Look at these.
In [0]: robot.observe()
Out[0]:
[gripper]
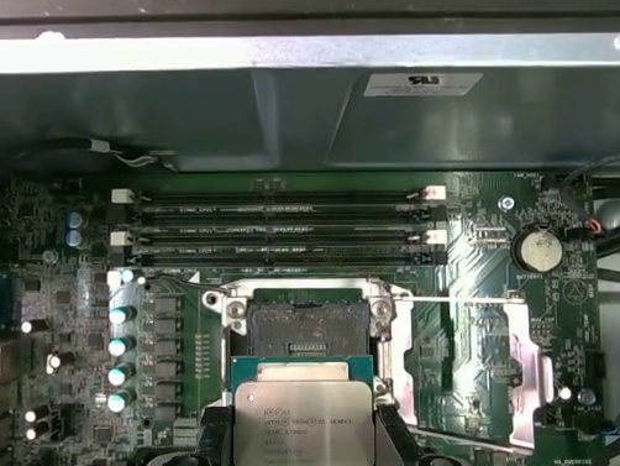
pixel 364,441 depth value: 15 cm
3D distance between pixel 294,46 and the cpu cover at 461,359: 19 cm
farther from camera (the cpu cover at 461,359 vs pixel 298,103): The cpu cover at 461,359
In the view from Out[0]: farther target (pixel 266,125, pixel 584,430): Pixel 584,430
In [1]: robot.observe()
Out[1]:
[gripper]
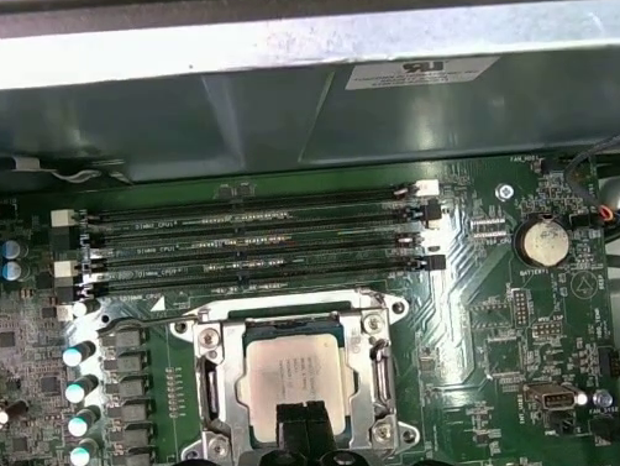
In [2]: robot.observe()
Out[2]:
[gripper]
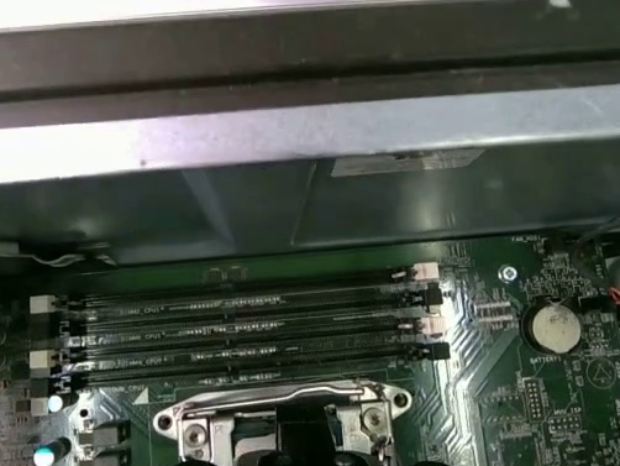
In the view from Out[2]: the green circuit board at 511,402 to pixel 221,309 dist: 12 cm
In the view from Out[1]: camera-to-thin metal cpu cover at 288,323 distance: 21 cm
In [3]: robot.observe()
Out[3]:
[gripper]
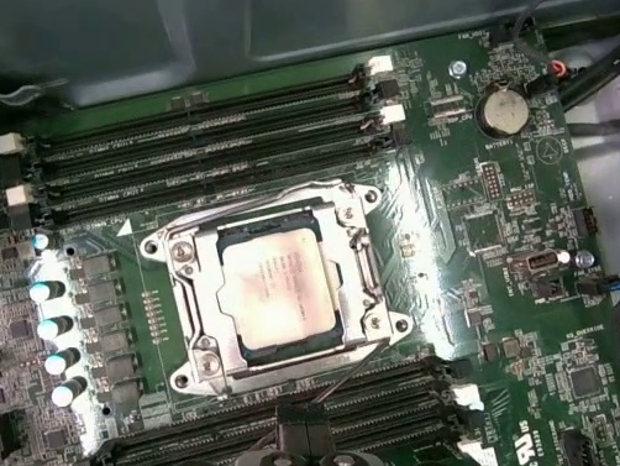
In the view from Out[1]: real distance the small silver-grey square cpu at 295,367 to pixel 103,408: 8 cm
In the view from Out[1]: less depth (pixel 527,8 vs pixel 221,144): Pixel 527,8
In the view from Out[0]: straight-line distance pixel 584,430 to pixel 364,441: 15 cm
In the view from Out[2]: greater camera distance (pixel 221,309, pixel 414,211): Pixel 221,309
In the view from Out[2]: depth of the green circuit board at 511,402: 20 cm
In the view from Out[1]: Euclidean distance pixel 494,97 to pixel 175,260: 14 cm
